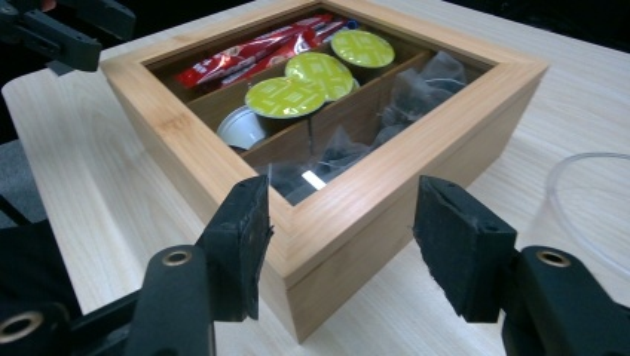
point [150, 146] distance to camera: 25cm
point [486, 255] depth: 7cm
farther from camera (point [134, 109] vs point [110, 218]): point [110, 218]
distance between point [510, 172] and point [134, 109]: 29cm
